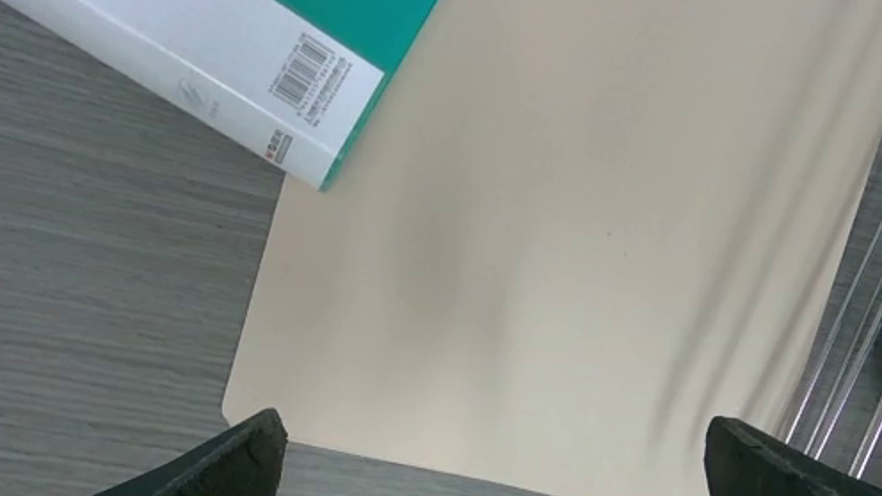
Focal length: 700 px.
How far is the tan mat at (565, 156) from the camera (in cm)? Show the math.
True span ≈ 20.6 cm
Edges: (386, 97), (842, 249)
Span in pixels = sqrt((842 - 386)^2 + (249 - 97)^2) = 481 px
Distance from the camera = focal length * true span / span in pixels = 700 * 20.6 / 481 = 30.0 cm
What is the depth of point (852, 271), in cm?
33.3
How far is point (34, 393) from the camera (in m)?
0.248
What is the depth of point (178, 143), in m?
0.248
